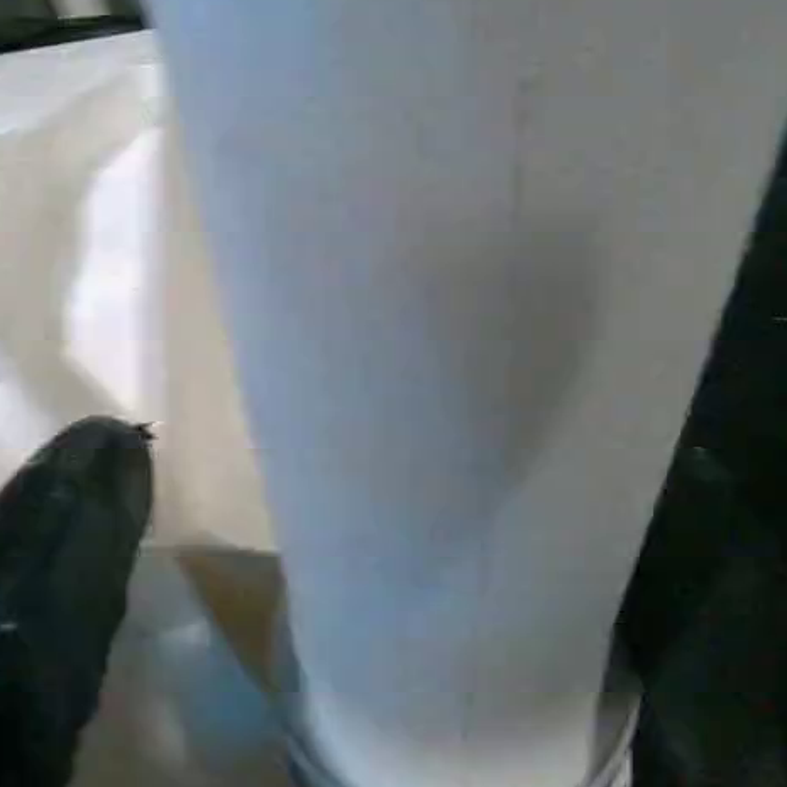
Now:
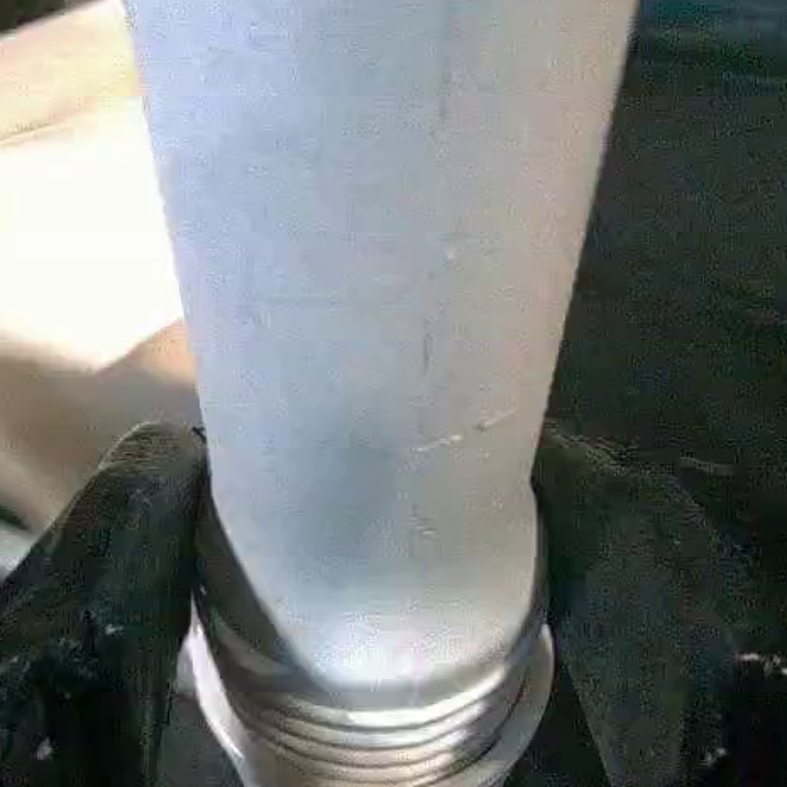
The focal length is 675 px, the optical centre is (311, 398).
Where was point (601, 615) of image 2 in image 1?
on the gripper
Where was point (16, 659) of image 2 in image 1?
on the gripper
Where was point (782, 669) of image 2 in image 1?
on the gripper
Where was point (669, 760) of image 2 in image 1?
on the gripper
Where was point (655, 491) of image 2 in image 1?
on the gripper
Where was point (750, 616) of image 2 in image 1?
on the gripper
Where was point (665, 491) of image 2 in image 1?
on the gripper
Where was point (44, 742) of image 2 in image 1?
on the gripper
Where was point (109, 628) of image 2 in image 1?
on the gripper
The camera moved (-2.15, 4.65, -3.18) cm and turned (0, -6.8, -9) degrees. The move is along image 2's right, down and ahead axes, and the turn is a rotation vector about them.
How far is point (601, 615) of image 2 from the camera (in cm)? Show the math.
In image 1: it moves with the camera, so can't triangulate
Estimated depth: about 7.7 cm
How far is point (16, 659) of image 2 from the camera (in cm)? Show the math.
In image 1: it moves with the camera, so can't triangulate
Estimated depth: about 5.7 cm
